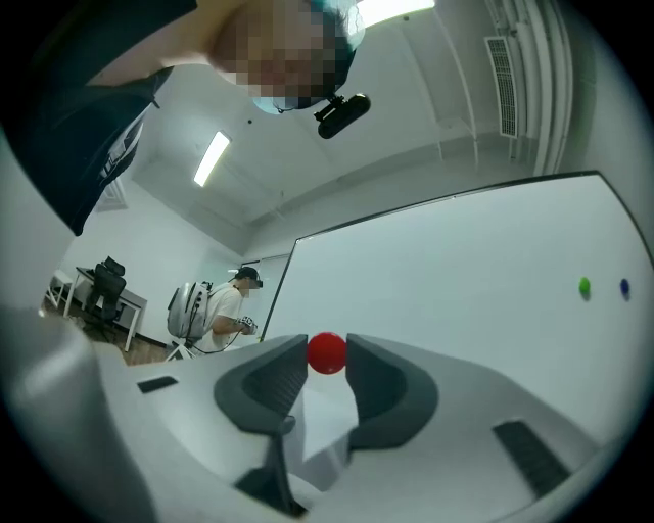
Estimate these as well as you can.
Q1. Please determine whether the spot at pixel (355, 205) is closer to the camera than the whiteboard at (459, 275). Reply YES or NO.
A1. NO

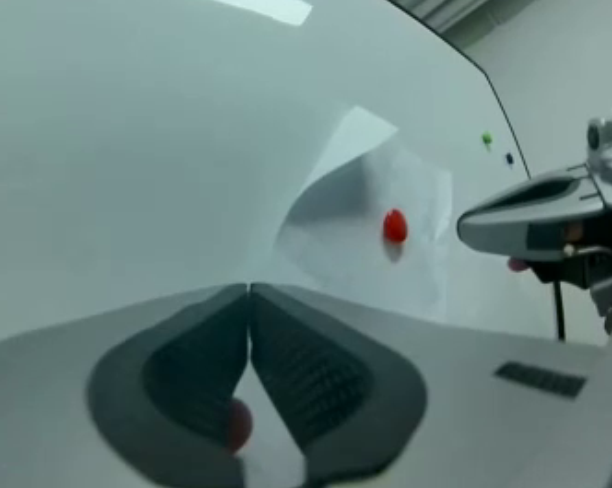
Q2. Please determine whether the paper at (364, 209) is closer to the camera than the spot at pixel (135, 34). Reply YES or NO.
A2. NO

